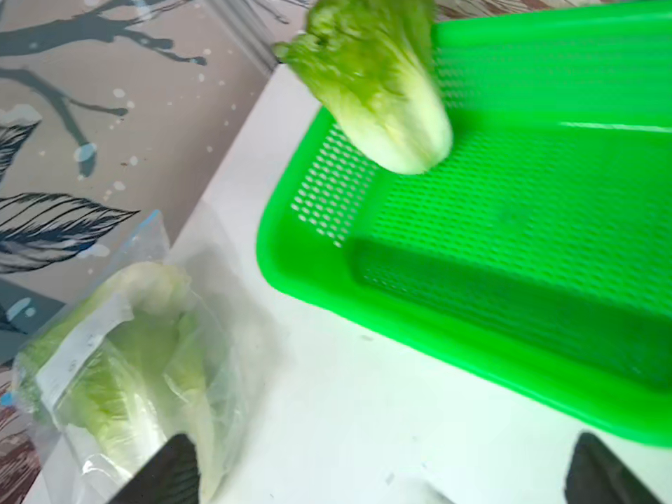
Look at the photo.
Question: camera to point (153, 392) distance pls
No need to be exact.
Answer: about 18in

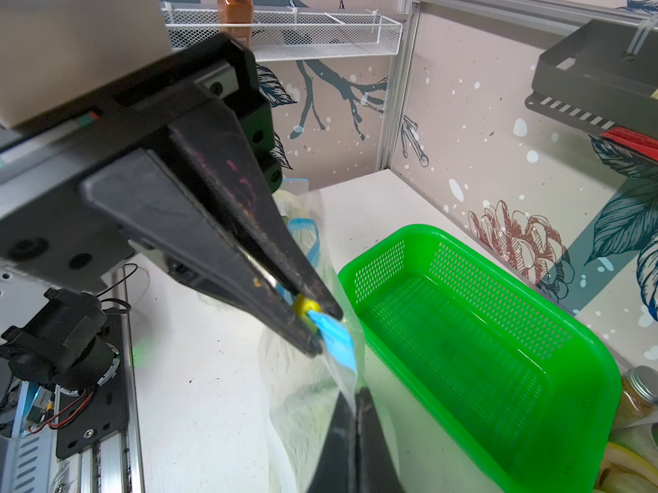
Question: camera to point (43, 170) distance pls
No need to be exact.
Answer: about 3in

